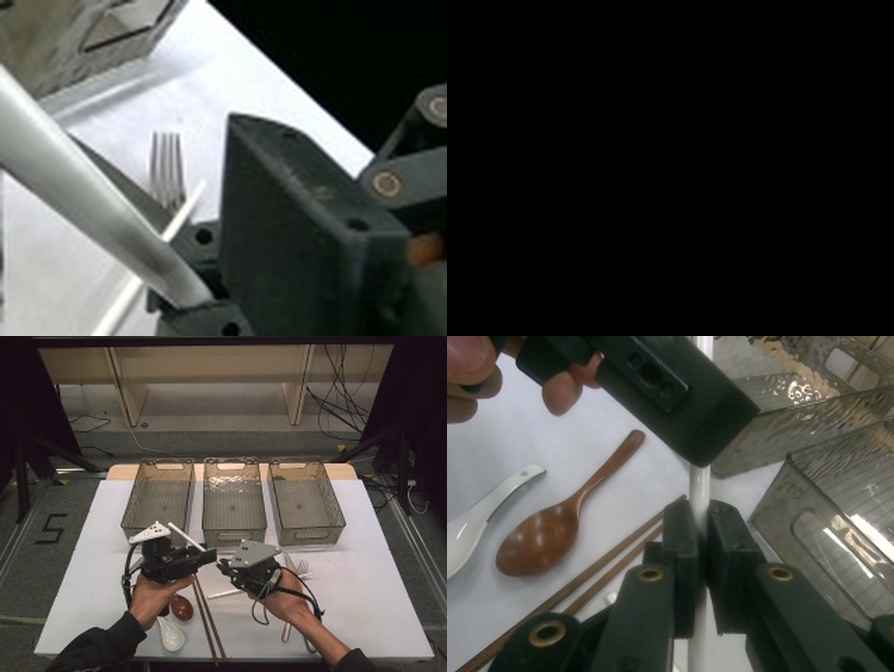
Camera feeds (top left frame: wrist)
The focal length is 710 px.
The fork at (164, 161) sits 0.36m from the camera.
From where the picture was taken, point (259, 328) is about 0.09m away.
Depth comparison of point (386, 272) and point (334, 30): the farther is point (334, 30).
The Euclidean distance from point (298, 210) to the fork at (164, 161) measures 0.28m.
Out of point (429, 324) and point (439, 174), closest to the camera is point (429, 324).
Relative to the camera, point (298, 210) sits at a depth of 0.08m.
The distance between the camera and point (249, 5) comes out to 1.14m.
